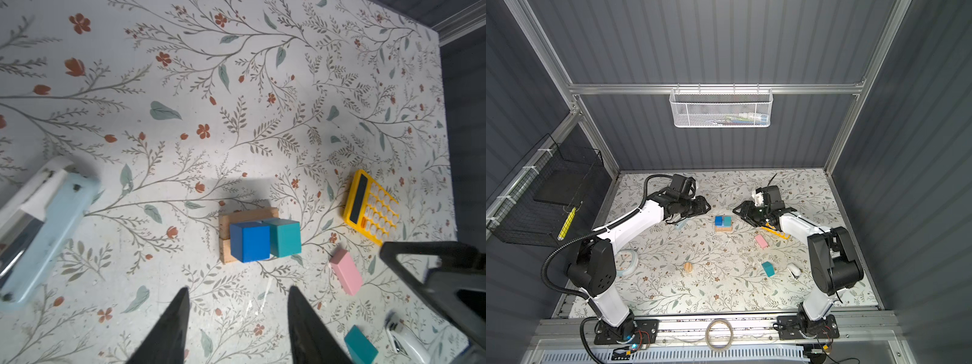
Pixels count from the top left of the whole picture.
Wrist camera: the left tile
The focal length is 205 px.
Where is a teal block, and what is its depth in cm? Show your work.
Position in the image: (284, 237)
Endpoints: (270, 239), (300, 232)
Apparent size = √((300 − 270)² + (239 − 232)²) = 31 px
Physical size ≈ 3.3 cm
Depth = focal length × physical size ÷ apparent size = 205 × 3.3 ÷ 31 = 21.8 cm
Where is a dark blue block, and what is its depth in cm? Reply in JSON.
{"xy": [249, 241], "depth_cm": 18.9}
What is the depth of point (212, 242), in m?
0.235
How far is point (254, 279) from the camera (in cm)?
25.6
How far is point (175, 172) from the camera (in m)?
0.221
